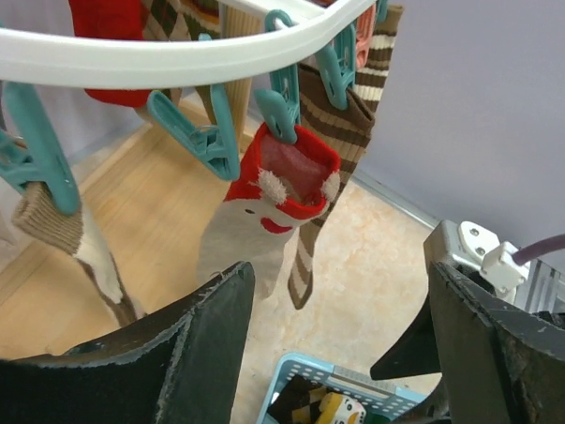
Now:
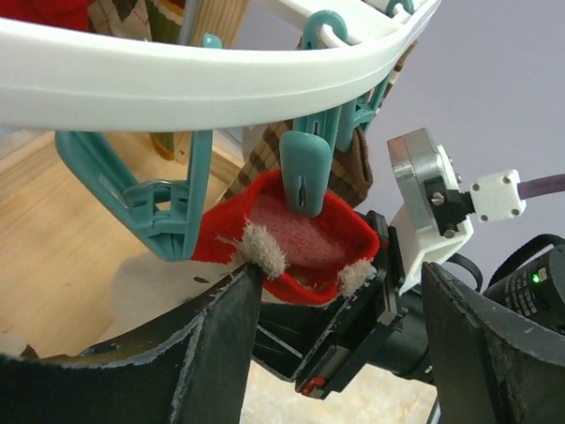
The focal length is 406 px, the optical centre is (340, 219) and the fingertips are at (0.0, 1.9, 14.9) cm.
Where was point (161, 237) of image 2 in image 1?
[214, 161]
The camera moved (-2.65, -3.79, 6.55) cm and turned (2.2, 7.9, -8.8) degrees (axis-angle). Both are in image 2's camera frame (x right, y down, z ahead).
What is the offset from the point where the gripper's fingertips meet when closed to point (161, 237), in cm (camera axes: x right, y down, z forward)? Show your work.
Match in image 1: (214, 161)
Lens distortion: small
Without the rotation = (214, 161) rotated by (-2.2, -7.9, 8.8) degrees = (161, 150)
Shift in y = 150 - 237 = -87 px
Pixels from centre = 150 - 219 = -69 px
Depth = (focal length * move down - pixels from centre * move ahead) / shift = (406 * (-3.79) - (-69) * 6.55) / (-87) = (-1538.74 - (-451.95)) / (-87) = -1086.79 / (-87) = 12.5 cm
Right of the camera = (x - centre x) * depth / focal length = (161 - 340) * 12.5 / 406 = -5.5 cm
Down from the camera = (y - centre y) * depth / focal length = (237 - 219) * 12.5 / 406 = 0.6 cm
Offset = (right, down, depth) - fingertips = (-5.5, 0.6, 12.5) - (0.0, 1.9, 14.9) = (-5.5, -1.3, -2.4) cm
If I closed now, would that point be between the fingertips? no
